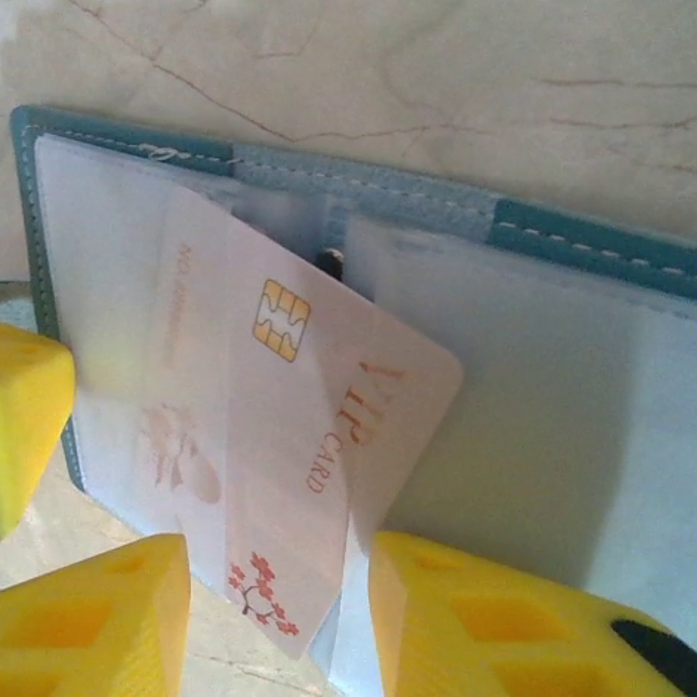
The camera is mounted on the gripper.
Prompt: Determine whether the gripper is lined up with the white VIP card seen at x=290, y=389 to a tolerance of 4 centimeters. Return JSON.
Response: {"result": true}

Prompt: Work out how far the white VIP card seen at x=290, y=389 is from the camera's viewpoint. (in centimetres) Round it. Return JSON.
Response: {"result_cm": 10}

